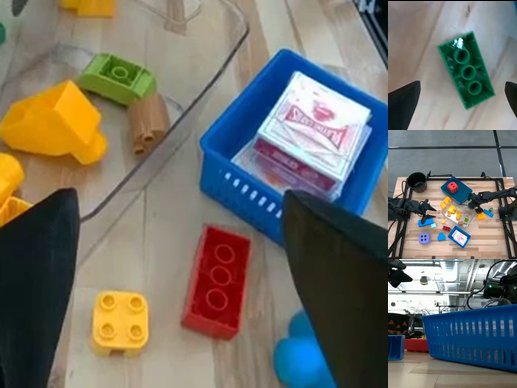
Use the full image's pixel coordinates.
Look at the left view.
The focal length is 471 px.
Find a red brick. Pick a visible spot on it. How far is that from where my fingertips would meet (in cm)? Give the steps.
Where the fingertips would meet: at (186, 214), depth ≈ 11.0 cm
Red brick: at (216, 280), depth ≈ 30.5 cm
Ahead = object depth − fingertip depth = 30.5 − 11.0 = 19.5 cm
Right of the fingertips ≈ 3.7 cm
Down from the fingertips ≈ 7.7 cm
Total distance = √(ahead² + right² + down²) = √(19.5² + 3.7² + 7.7²) = 21.3 cm
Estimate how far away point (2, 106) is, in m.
0.383
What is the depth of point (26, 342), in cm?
7.1
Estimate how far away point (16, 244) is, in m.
0.076
